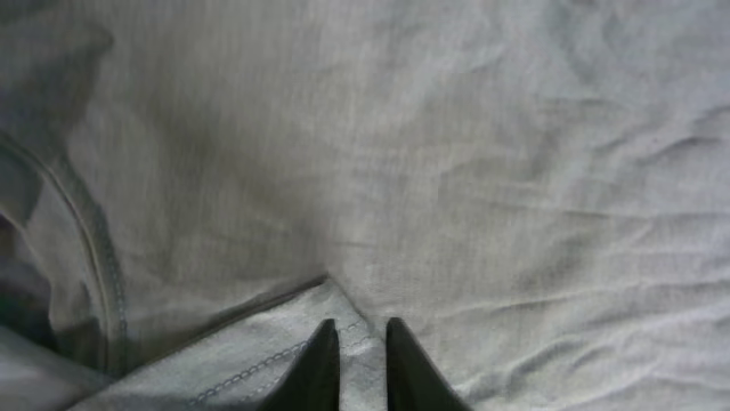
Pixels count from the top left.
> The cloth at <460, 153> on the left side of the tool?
no
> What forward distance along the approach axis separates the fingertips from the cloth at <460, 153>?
5.1 centimetres
